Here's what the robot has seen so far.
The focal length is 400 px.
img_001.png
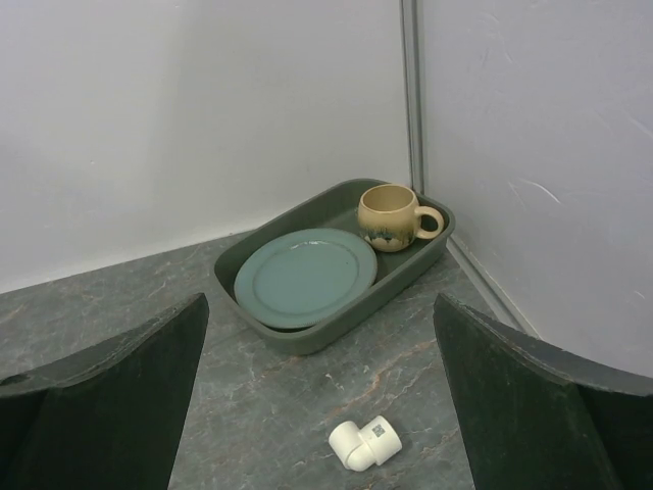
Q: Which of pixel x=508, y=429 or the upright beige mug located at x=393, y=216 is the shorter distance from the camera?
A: Pixel x=508, y=429
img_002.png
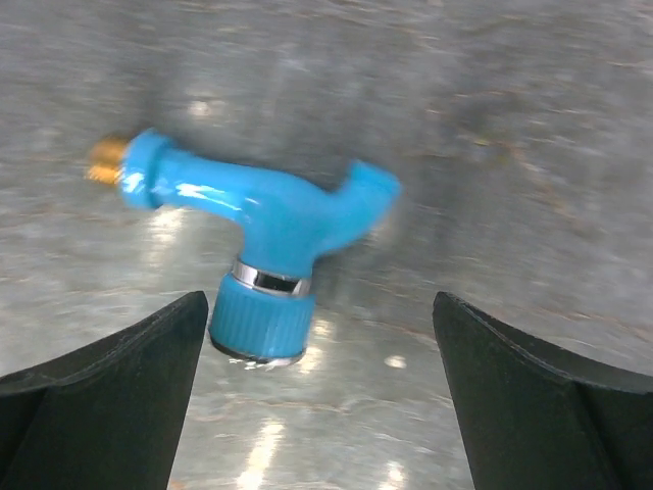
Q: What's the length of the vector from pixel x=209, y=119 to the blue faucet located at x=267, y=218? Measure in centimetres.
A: Roughly 4.9 centimeters
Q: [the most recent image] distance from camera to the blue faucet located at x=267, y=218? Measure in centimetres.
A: Roughly 14.0 centimeters
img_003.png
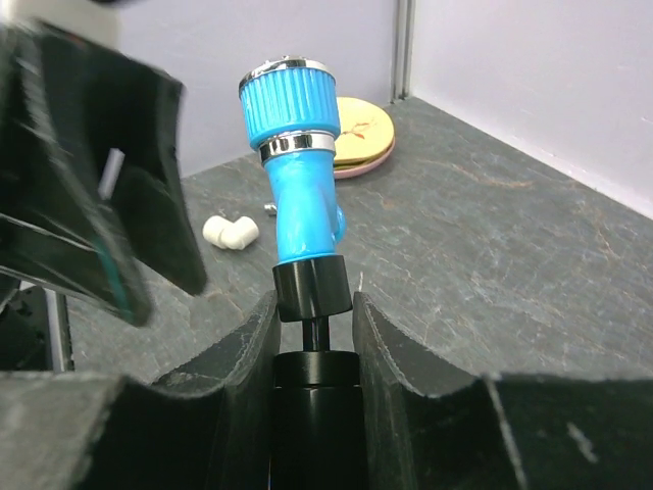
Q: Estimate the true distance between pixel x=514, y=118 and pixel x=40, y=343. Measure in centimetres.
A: Roughly 75.0 centimeters
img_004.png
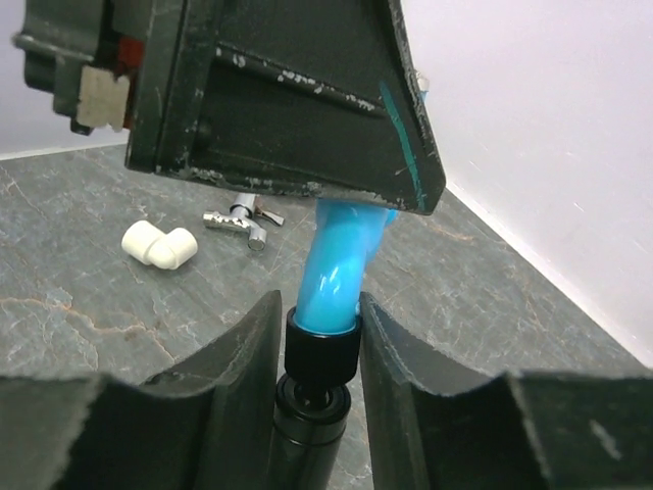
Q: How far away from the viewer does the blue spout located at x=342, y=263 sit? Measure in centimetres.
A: Roughly 11.7 centimeters
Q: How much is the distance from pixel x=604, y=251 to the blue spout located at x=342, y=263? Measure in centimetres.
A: Roughly 58.6 centimeters
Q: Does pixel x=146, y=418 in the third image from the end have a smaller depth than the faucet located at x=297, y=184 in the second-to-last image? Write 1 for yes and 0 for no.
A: 1
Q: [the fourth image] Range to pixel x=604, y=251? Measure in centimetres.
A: Roughly 55.5 centimeters
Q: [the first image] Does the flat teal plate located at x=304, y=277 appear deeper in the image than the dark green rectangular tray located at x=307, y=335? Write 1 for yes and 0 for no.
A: 1
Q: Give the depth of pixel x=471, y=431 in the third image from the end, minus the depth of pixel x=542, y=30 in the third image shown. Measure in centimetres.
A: -46.3 centimeters
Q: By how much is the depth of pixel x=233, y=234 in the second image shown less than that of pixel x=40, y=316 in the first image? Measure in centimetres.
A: 52.6 centimeters
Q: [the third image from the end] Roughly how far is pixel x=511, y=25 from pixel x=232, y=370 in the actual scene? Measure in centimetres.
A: Roughly 18.2 centimeters
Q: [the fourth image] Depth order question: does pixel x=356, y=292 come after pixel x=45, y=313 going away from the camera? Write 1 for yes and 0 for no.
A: 0
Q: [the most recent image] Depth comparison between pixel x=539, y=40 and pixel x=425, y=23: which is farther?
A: Pixel x=425, y=23
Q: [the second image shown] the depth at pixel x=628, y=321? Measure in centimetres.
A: Roughly 17.6 centimeters
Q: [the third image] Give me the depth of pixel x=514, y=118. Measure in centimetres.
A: Roughly 67.2 centimeters
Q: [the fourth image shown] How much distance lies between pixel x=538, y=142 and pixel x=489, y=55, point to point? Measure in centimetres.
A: Roughly 15.2 centimeters
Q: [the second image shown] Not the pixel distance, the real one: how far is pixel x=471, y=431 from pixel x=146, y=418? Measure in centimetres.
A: Roughly 8.8 centimeters
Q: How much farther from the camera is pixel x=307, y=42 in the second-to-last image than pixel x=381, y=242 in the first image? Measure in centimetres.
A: 10.5 centimeters
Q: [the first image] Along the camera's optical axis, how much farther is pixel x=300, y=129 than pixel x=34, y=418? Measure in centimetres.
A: Roughly 67.2 centimeters
